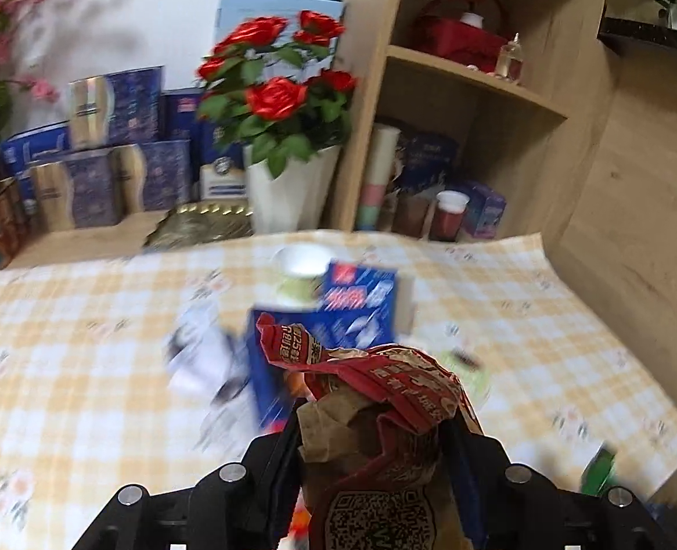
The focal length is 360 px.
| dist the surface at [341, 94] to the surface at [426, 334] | 404 mm |
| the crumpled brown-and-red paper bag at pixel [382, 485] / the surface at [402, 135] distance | 788 mm |
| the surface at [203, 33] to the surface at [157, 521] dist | 916 mm |
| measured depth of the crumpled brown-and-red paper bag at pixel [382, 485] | 88 mm |
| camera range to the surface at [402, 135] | 766 mm |
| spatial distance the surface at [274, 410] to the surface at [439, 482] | 191 mm |
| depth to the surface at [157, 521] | 60 mm |
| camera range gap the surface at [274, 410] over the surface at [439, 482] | 168 mm |
